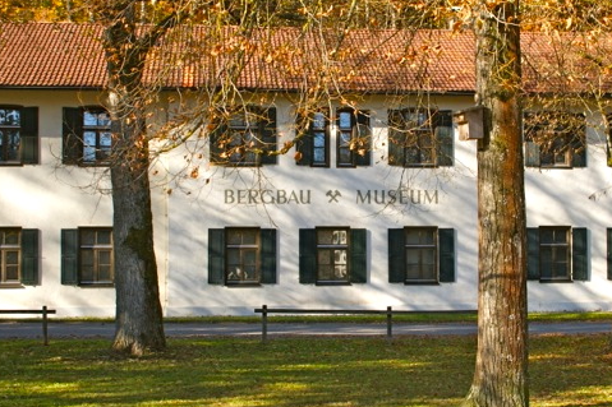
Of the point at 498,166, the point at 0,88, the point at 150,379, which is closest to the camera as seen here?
the point at 498,166

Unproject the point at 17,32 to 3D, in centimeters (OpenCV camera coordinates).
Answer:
(-751, -446, 2895)

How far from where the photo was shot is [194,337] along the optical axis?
75.0ft

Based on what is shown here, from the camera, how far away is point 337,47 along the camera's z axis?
10.5 meters

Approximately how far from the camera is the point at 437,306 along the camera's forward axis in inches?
1138

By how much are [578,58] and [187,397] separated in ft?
22.8

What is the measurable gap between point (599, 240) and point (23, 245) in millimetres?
15107

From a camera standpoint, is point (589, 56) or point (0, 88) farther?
point (0, 88)

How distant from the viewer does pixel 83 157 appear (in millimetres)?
28133

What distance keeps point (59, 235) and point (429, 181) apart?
962 centimetres

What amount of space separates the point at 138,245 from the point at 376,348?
207 inches

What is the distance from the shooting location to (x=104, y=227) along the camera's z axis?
28349 millimetres

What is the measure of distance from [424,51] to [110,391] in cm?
723

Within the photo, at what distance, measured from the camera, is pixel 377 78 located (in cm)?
1392

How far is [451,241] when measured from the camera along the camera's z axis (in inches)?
1144

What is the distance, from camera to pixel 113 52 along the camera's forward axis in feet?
49.2

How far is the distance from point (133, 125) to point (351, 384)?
469cm

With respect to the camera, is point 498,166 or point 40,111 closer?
point 498,166

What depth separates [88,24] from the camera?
55.1 ft

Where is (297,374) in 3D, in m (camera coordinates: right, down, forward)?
(-0.13, 2.59, 16.94)

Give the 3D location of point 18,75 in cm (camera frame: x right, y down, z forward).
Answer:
(-704, -313, 2730)

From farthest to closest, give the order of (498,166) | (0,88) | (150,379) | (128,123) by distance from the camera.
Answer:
(0,88), (150,379), (128,123), (498,166)

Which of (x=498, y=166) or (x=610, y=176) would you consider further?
(x=610, y=176)
